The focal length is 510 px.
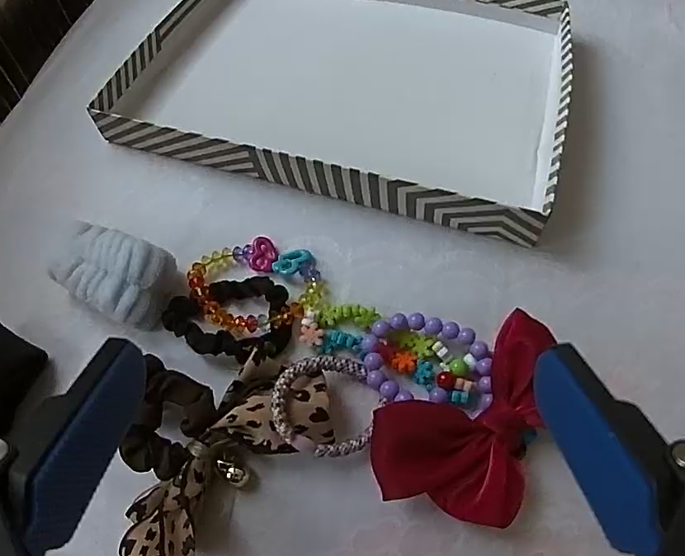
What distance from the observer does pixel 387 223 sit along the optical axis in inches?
11.92

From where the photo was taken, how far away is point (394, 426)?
22.3cm

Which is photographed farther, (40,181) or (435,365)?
(40,181)

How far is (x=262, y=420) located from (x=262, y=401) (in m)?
0.011

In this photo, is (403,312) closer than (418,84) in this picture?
Yes

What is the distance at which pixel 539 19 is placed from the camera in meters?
0.365

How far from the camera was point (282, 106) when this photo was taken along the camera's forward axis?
13.98 inches

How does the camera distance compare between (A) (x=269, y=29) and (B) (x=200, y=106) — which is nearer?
(B) (x=200, y=106)

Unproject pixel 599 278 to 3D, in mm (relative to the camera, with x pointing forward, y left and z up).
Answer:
(274, -152, -4)

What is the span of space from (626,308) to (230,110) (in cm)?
30.6

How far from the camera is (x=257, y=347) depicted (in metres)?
0.256

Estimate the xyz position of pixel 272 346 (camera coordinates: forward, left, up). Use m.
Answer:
(0.264, 0.036, -0.037)

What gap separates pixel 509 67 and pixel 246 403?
309mm

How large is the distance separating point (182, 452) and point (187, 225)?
0.487 feet

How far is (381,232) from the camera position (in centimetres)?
30.2

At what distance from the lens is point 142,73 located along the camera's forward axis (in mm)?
365

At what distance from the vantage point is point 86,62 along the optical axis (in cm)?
41.0
